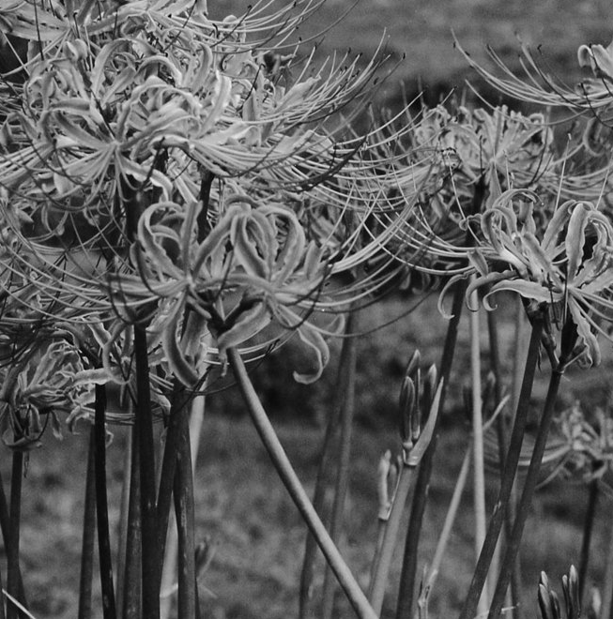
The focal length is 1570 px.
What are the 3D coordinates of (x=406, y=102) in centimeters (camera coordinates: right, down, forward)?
(13, -27, 206)

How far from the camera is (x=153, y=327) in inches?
60.0

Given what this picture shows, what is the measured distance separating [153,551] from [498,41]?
18.1 meters

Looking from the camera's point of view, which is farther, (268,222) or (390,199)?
(390,199)

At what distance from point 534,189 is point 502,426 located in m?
0.67

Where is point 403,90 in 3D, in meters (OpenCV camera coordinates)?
(0.14, -0.32, 2.27)

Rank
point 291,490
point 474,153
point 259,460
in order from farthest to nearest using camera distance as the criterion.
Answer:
point 259,460 > point 474,153 > point 291,490

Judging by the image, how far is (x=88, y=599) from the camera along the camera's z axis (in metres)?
2.10

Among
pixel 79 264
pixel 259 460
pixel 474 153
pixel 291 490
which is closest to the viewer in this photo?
pixel 291 490

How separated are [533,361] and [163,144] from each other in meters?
0.57

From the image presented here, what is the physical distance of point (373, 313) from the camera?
14.9 meters

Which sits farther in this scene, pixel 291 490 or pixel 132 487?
pixel 132 487

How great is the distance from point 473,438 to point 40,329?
91 cm

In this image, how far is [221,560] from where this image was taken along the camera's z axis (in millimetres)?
8588

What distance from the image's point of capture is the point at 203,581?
24.0 ft

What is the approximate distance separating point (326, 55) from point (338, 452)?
0.57 metres

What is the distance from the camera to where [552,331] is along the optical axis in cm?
167

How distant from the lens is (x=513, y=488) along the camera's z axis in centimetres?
183

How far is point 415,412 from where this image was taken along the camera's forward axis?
6.62 ft

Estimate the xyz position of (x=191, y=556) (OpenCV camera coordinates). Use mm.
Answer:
(-120, 262, 1691)

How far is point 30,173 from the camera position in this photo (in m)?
1.55

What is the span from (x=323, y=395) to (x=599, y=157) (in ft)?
30.1

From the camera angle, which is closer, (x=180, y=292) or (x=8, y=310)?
(x=180, y=292)
